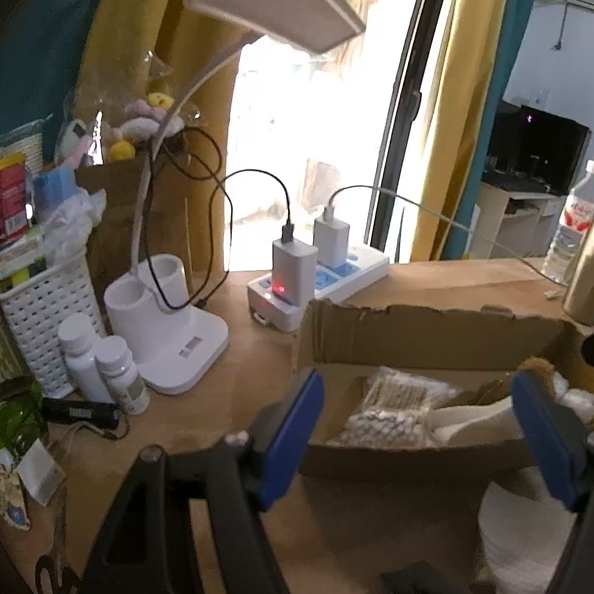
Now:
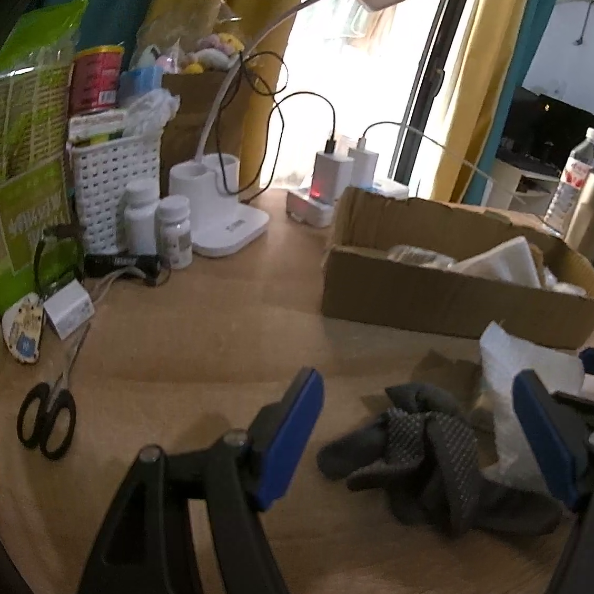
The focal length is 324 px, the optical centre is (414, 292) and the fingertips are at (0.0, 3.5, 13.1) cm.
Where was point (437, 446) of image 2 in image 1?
out of view
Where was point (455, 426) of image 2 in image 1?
out of view
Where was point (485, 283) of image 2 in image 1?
[479, 450]
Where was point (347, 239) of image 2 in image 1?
[319, 358]
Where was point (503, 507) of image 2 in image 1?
out of view
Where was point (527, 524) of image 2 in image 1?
out of view
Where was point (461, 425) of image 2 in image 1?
out of view
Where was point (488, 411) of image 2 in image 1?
[490, 584]
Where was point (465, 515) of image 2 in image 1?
out of view
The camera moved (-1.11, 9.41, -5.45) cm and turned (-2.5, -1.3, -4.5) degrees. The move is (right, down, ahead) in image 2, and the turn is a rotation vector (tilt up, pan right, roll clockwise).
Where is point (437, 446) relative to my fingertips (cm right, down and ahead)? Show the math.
Match in image 1: out of view, so can't triangulate
Depth ≈ 15.4 cm
Right of the camera ≈ 1.2 cm
Down from the camera ≈ 8.0 cm
From the fingertips = (right, down, depth) − fingertips = (1.2, 8.0, 15.4) − (0.0, 3.5, 13.1) = (1.2, 4.5, 2.3) cm
Would the fingertips close on that exact spot? no
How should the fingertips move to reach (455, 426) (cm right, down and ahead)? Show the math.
Match in image 1: out of view, so can't triangulate
Depth ≈ 16.6 cm
Right of the camera ≈ 2.2 cm
Down from the camera ≈ 7.3 cm
From the fingertips = (right, down, depth) − fingertips = (2.2, 7.3, 16.6) − (0.0, 3.5, 13.1) = (2.2, 3.8, 3.5) cm
Would the fingertips close on that exact spot? no
